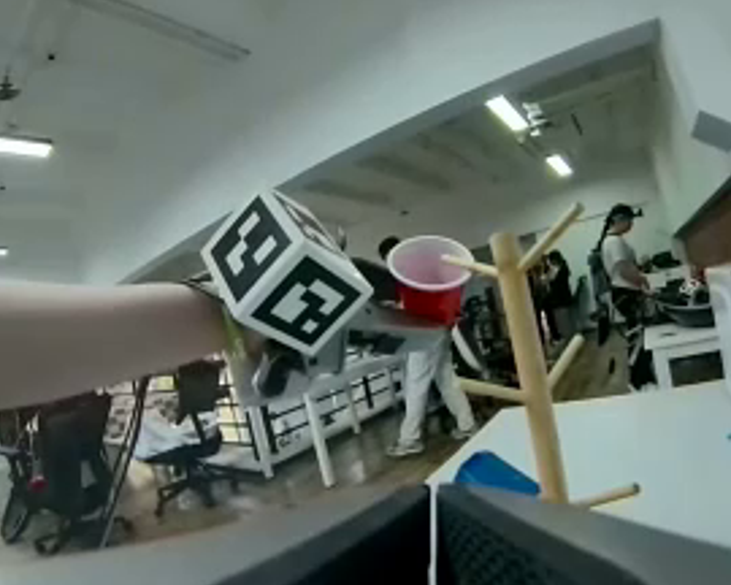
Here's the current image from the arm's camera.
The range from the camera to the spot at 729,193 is 2.14 m.
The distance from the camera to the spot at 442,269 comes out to 0.36 m.
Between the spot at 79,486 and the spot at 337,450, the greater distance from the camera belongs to the spot at 337,450.
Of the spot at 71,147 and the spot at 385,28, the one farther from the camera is the spot at 71,147.
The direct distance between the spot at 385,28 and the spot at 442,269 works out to 2.50 m.
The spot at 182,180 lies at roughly 3.67 m from the camera.
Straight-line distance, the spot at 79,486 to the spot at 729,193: 4.56 m.
